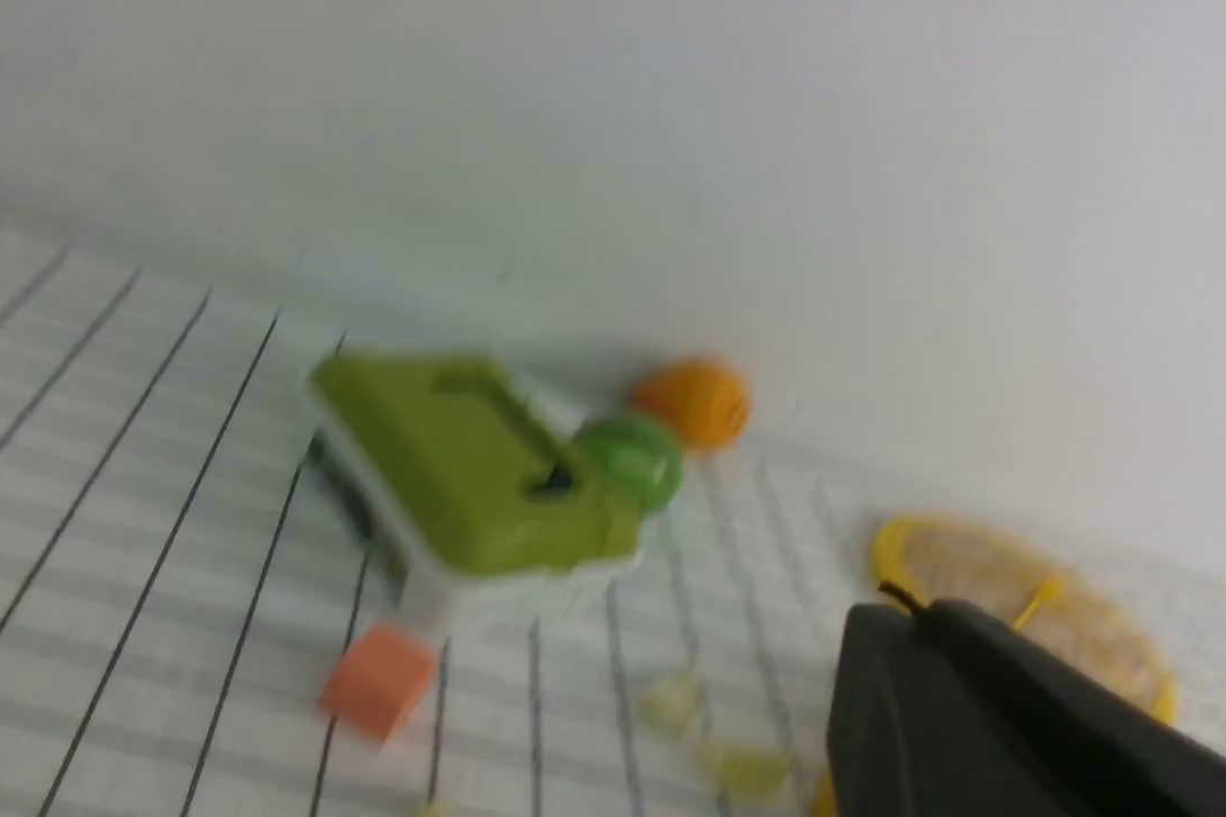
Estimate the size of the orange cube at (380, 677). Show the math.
True span ≈ 4.2 cm
Edges: (349, 725), (408, 636)
Span in the image = √((408 - 349)² + (725 - 636)²) = 107 px
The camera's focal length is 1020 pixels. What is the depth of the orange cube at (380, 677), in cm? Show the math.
Depth = focal length × true span / span in the image = 1020 × 4.2 / 107 = 40.0 cm
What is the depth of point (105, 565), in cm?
43.7
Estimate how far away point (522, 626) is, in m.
0.494
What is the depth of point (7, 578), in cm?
41.6
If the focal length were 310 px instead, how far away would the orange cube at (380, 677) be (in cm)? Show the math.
Depth = focal length × true span / span in the image = 310 × 4.2 / 107 = 12.2 cm
